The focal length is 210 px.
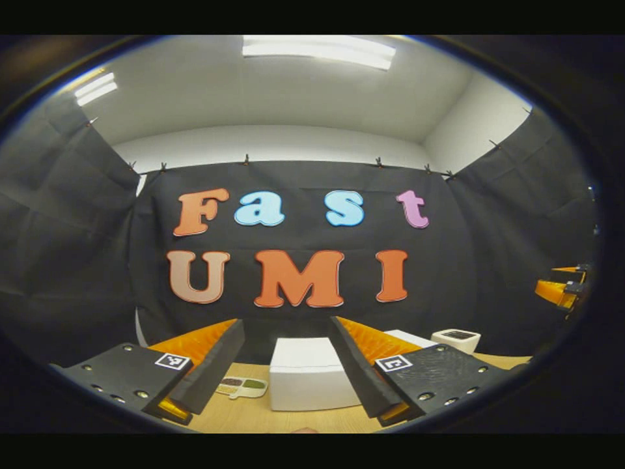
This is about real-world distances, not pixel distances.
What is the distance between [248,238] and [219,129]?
190.9cm

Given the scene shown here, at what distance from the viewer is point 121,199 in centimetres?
81.9

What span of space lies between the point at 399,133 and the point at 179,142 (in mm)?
2892

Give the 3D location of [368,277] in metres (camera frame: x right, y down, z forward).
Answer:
(0.283, 0.238, 0.996)

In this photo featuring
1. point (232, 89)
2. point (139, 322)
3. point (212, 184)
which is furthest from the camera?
point (232, 89)

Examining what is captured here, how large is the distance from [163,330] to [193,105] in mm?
2487

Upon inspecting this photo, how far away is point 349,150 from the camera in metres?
2.22

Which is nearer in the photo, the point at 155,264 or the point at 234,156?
the point at 155,264

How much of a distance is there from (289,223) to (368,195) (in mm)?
524

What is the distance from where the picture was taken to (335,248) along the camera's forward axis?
1017mm

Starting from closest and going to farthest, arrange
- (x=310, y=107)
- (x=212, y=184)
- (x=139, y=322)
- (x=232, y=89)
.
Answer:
(x=139, y=322) < (x=212, y=184) < (x=232, y=89) < (x=310, y=107)

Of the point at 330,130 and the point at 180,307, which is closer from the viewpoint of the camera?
the point at 180,307

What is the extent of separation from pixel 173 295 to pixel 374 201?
4.104 ft

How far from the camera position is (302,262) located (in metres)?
0.96

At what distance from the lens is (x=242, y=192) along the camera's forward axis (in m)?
1.07

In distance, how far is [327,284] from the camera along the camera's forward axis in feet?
3.08

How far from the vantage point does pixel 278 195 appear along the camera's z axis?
1091 mm

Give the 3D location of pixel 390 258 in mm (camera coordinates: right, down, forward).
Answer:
(421, 140, 1056)

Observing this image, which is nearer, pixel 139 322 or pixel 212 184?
pixel 139 322

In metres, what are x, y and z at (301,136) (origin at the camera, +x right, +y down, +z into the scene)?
(-0.085, -1.288, 2.165)

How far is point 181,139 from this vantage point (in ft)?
6.02

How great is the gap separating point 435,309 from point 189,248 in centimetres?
143.3

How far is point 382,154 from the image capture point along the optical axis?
2.32 meters
